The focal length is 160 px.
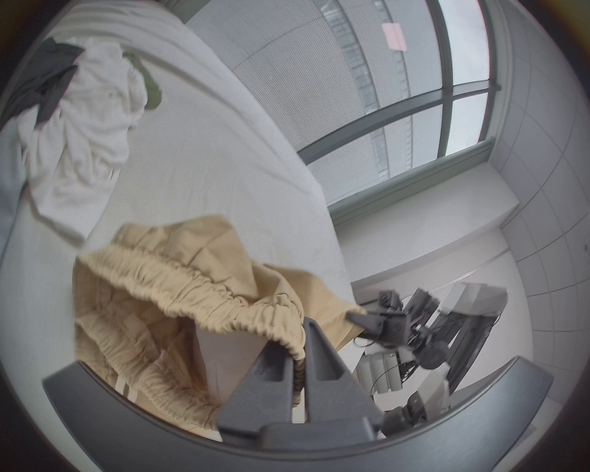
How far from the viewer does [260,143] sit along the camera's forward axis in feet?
1.785

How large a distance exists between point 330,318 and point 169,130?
39.7 centimetres

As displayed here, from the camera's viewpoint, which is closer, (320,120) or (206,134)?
(206,134)

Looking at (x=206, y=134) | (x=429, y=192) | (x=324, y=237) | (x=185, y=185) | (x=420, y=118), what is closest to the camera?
(x=185, y=185)

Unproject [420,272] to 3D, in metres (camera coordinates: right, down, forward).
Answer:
(1.925, 0.547, 1.999)

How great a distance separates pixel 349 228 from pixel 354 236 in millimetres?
132

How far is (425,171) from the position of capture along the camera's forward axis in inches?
55.81

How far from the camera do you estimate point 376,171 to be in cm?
154.7

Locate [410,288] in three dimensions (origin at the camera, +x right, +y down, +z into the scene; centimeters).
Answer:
(176.3, 79.4, 202.4)

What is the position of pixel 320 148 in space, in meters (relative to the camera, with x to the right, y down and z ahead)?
(0.226, -0.760, 1.273)

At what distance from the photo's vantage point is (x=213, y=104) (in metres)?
0.341

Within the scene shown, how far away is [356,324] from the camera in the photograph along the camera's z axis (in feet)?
0.652

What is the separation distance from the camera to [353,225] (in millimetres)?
2044

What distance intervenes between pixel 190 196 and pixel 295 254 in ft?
1.034

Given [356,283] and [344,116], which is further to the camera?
[356,283]

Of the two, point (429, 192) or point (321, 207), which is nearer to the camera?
point (321, 207)

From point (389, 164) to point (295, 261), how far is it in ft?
5.526

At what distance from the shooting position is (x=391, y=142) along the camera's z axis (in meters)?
1.247

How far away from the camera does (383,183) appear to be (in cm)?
162.3

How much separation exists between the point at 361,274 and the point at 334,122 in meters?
1.682

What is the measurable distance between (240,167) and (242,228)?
0.173m

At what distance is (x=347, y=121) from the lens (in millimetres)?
1144

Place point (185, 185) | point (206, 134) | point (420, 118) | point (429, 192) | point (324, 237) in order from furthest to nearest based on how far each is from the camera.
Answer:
point (429, 192) → point (420, 118) → point (324, 237) → point (206, 134) → point (185, 185)
